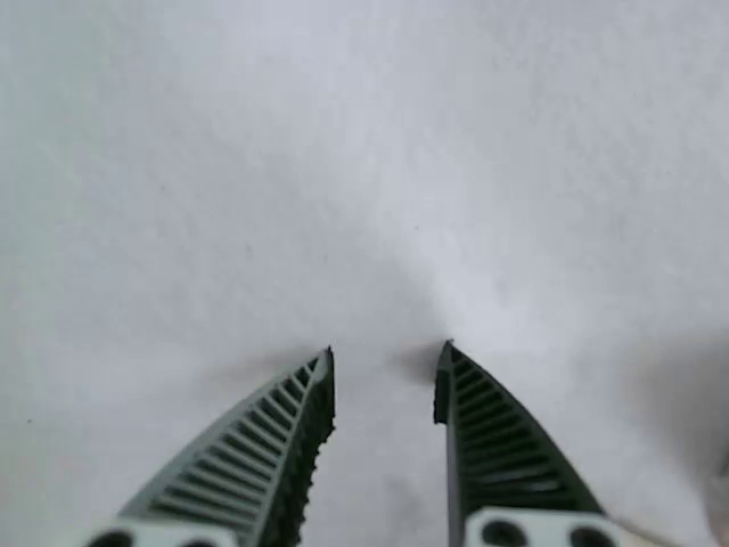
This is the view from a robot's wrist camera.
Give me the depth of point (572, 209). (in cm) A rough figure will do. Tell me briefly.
Its depth is about 12 cm.
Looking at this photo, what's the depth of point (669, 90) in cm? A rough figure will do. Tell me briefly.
Roughly 11 cm.
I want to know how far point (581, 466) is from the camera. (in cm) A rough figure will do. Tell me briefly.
I'd say 13 cm.
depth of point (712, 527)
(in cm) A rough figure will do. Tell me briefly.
That's 13 cm.
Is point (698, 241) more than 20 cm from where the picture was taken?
Nope
